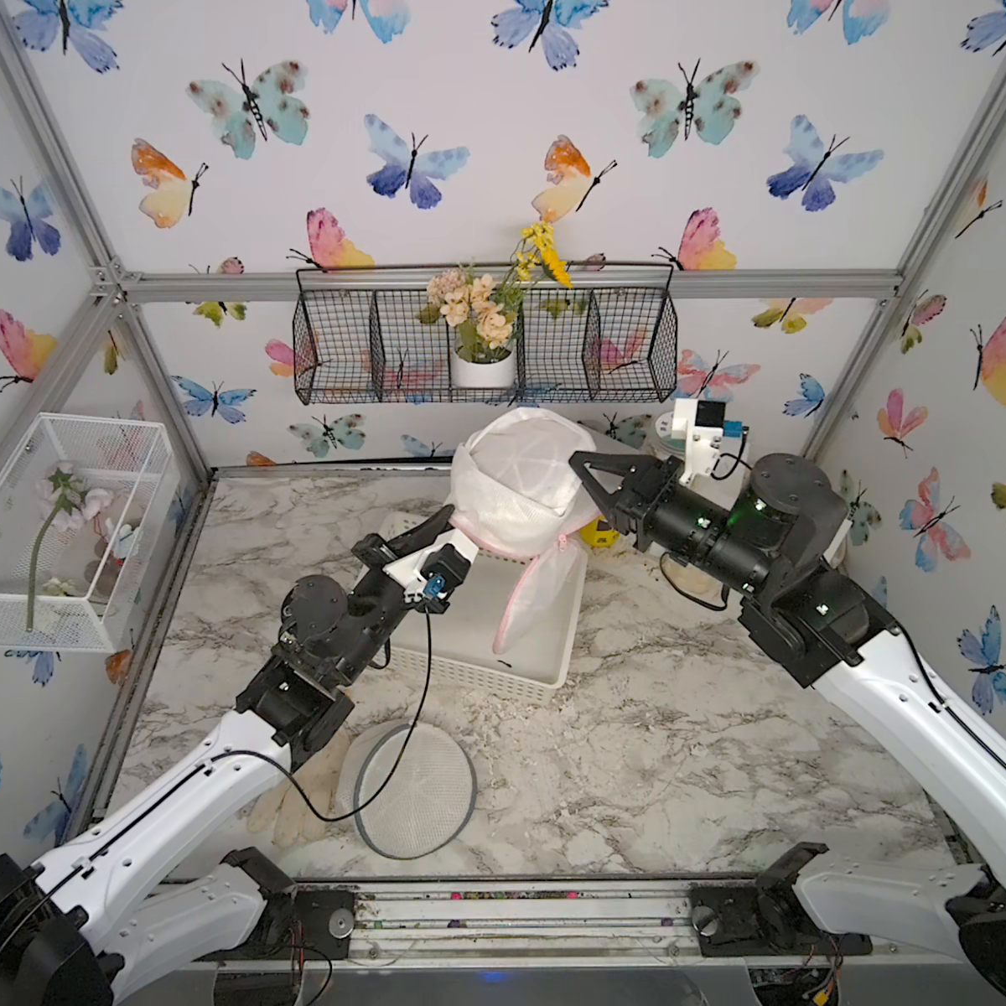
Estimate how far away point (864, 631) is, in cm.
48.9
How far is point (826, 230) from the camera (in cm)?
90.3
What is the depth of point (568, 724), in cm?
91.5
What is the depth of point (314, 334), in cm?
99.5
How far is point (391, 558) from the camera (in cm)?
60.3
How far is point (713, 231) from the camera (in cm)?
93.0
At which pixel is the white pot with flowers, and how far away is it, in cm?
(476, 311), 82.5 cm
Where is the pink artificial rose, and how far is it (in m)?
(66, 503), 0.757 m
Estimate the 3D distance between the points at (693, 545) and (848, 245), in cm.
70.2
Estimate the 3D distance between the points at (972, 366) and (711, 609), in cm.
59.9
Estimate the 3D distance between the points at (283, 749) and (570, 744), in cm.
49.5
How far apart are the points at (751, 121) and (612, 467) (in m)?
0.56
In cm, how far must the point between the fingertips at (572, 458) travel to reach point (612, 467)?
4.0
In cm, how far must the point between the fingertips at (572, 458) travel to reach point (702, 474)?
12.0
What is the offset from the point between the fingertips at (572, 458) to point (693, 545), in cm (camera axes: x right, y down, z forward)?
9.3, 8.2, -7.2
